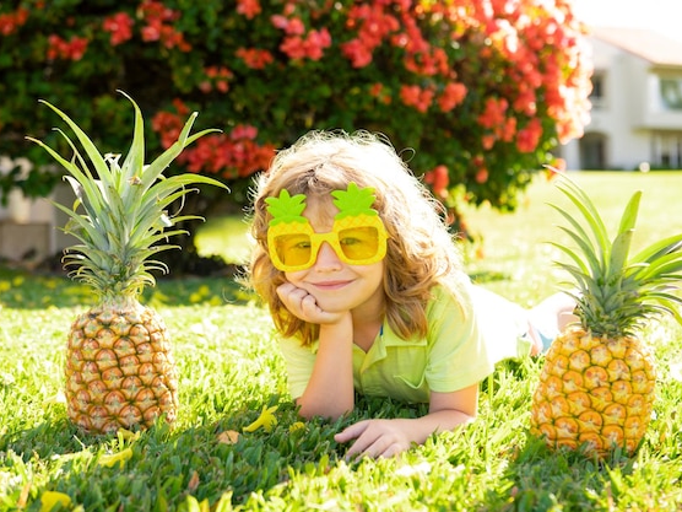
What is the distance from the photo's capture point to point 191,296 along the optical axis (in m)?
6.44

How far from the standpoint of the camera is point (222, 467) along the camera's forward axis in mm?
2425

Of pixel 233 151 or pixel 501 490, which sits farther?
pixel 233 151

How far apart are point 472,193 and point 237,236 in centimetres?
565

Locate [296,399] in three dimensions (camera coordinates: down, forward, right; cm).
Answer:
(51, 315, -16)

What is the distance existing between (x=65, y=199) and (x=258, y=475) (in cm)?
822

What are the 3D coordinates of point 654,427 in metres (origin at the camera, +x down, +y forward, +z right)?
(0.55, 2.87, 1.01)

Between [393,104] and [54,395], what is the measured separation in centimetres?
466

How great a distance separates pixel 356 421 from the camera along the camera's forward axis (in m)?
2.97

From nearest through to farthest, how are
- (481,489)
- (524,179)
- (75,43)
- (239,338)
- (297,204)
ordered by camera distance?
(481,489) → (297,204) → (239,338) → (75,43) → (524,179)

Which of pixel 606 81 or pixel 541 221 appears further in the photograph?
pixel 606 81

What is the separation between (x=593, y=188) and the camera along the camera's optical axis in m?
20.8

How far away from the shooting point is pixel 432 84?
7223 millimetres

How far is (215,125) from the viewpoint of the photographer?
7.24 metres

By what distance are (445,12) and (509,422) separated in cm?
516

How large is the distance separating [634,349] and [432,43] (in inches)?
204

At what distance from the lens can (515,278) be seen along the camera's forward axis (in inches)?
302

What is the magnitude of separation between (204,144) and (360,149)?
14.0 feet

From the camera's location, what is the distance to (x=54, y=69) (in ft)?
24.6

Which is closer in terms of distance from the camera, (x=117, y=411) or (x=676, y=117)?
(x=117, y=411)

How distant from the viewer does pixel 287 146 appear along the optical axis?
295 inches

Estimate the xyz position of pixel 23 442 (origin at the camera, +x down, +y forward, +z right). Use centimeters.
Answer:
(57, 269, -96)

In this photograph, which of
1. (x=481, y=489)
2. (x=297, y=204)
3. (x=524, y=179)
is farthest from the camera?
(x=524, y=179)
